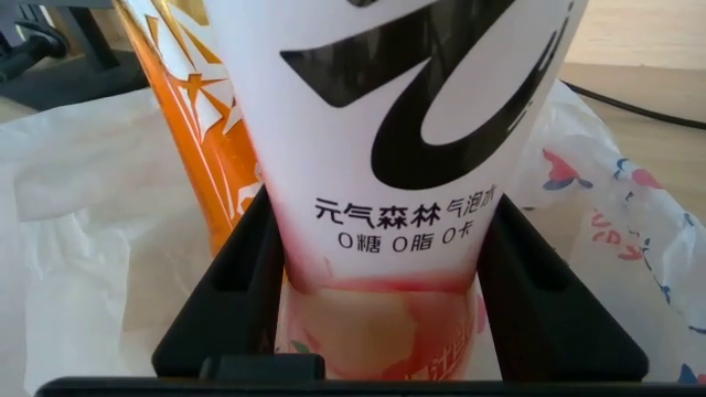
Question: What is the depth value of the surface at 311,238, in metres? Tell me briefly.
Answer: The distance between the lens and the surface at 311,238 is 0.077 metres.

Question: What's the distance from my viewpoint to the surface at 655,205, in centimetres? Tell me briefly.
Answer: Along the camera's viewing axis, the surface at 655,205 is 14.2 centimetres out.

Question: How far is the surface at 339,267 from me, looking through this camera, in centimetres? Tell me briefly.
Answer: Relative to the camera, the surface at 339,267 sits at a depth of 7.9 centimetres.

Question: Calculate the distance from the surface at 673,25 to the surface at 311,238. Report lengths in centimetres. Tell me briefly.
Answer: Taking depth into account, the surface at 673,25 and the surface at 311,238 are 44.2 centimetres apart.

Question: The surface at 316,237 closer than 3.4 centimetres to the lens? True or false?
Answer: false

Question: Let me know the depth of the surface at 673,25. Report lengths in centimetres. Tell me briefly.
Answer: In camera coordinates, the surface at 673,25 has a depth of 33.8 centimetres.

